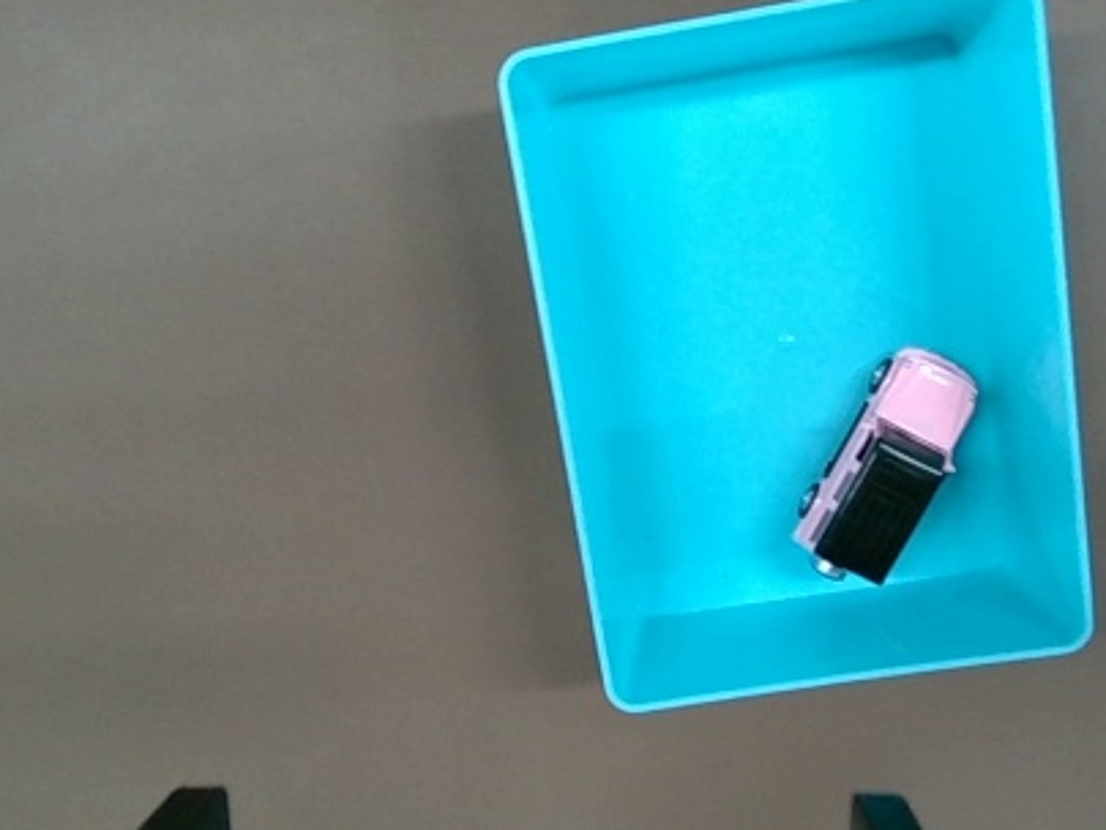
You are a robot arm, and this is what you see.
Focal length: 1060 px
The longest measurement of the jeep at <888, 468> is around 13 cm.
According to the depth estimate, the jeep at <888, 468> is 55 cm from the camera.
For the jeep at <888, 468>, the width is 5 cm.
